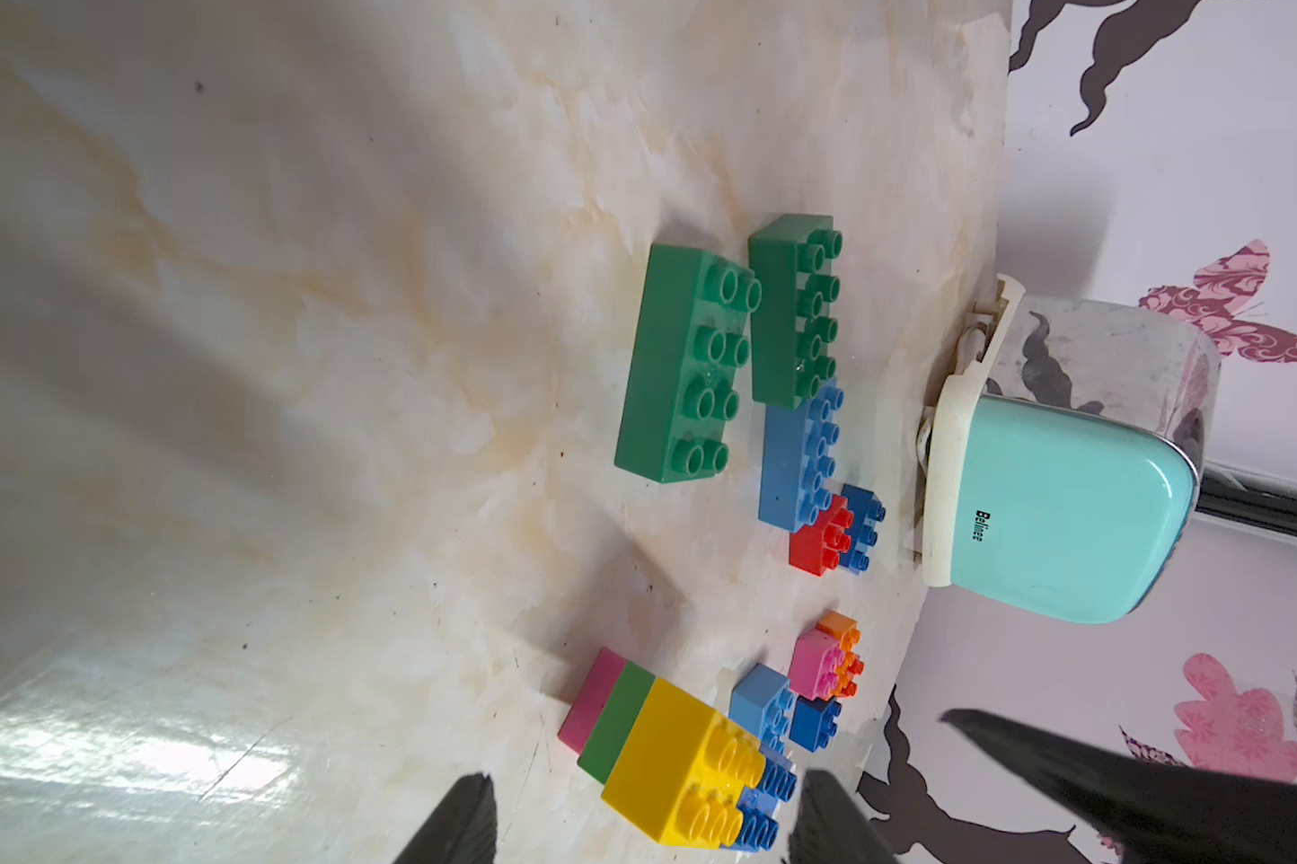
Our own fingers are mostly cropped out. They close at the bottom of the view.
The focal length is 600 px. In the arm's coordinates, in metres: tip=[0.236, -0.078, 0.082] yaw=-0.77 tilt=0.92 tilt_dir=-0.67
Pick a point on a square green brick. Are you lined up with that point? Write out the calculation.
Square green brick: pixel (599, 755)
Going straight down, the gripper lands at: (390, 638)
Offset right in the image ≈ 0.035 m
Offset up in the image ≈ -0.044 m
Image right, in the arm's axes = (cos(yaw), sin(yaw)) = (cos(-0.77), sin(-0.77)) = (0.718, -0.696)
Image up, in the arm's axes = (-sin(yaw), cos(yaw)) = (0.696, 0.718)
Move = offset right × image right + offset up × image up = 0.035 × (0.718, -0.696) + (-0.044) × (0.696, 0.718) = (-0.005, -0.056) m
Target = tip + move = (0.236, -0.078) + (-0.005, -0.056) = (0.231, -0.134) m
Distance to move = √((-0.005)² + (-0.056)²) = 0.056 m
Lined up (within 0.02 m)? 0.056 ≥ 0.02, so no
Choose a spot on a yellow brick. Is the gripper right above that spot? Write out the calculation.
Yellow brick: pixel (689, 763)
Going straight down, the gripper lands at: (390, 638)
Offset right in the image ≈ 0.040 m
Offset up in the image ≈ -0.035 m
Image right, in the arm's axes = (cos(yaw), sin(yaw)) = (cos(-0.77), sin(-0.77)) = (0.718, -0.696)
Image up, in the arm's axes = (-sin(yaw), cos(yaw)) = (0.696, 0.718)
Move = offset right × image right + offset up × image up = 0.040 × (0.718, -0.696) + (-0.035) × (0.696, 0.718) = (0.004, -0.053) m
Target = tip + move = (0.236, -0.078) + (0.004, -0.053) = (0.240, -0.131) m
Distance to move = √(0.004² + (-0.053)²) = 0.053 m
Lined up (within 0.02 m)? 0.053 ≥ 0.02, so no
